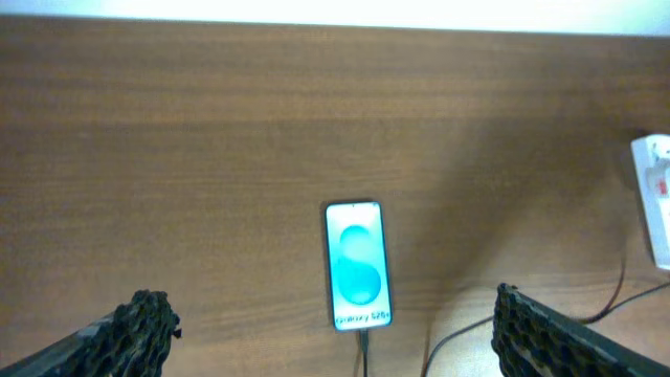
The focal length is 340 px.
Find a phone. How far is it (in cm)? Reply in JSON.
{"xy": [354, 225], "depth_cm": 44.7}
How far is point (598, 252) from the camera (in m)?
0.509
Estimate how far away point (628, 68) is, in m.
0.586
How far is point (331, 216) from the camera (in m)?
0.445
